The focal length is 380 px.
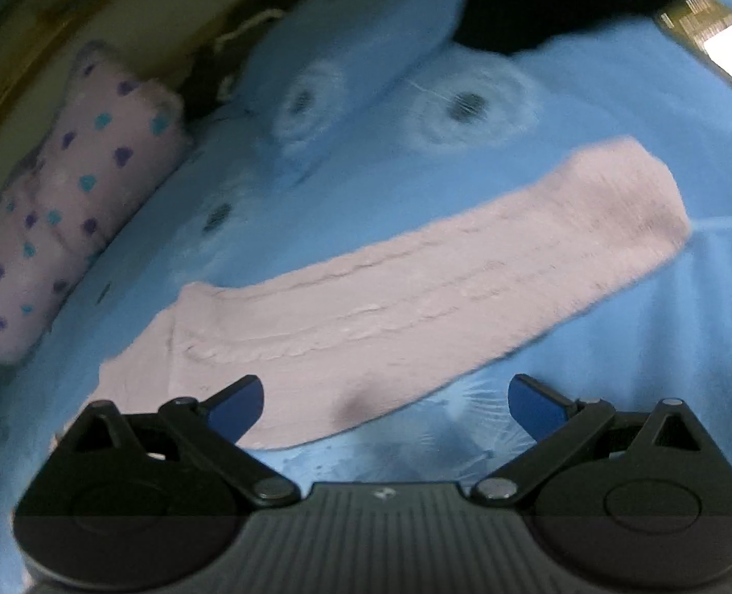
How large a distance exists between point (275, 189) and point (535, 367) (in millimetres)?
310

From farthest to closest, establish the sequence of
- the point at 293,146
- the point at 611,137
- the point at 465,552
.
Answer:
the point at 293,146 → the point at 611,137 → the point at 465,552

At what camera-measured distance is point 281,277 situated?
0.914ft

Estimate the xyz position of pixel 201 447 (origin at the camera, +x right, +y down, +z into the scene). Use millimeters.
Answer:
(-34, 31, 70)

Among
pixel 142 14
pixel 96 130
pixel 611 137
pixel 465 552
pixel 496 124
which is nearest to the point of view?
pixel 465 552

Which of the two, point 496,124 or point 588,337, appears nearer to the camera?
point 588,337

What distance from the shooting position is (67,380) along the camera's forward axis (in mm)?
457

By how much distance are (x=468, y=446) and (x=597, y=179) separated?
0.154m

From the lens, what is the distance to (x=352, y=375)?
0.195 m

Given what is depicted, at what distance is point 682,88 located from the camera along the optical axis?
17.2 centimetres

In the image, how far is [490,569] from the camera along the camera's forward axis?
38 mm

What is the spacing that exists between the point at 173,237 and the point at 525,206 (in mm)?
453

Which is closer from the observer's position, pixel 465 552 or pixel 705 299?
pixel 465 552

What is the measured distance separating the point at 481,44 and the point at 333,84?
16.4 centimetres

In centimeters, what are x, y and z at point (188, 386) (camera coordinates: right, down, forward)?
(-12.9, 6.5, 25.1)

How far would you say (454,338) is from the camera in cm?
17.5

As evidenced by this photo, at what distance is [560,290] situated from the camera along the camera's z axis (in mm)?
160

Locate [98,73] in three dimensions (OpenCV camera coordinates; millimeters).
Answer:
(-612, -493, 588)

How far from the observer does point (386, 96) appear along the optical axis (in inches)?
14.25

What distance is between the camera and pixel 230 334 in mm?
272

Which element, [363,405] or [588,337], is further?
[363,405]

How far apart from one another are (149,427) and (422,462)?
106 millimetres

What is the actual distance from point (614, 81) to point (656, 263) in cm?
16.6
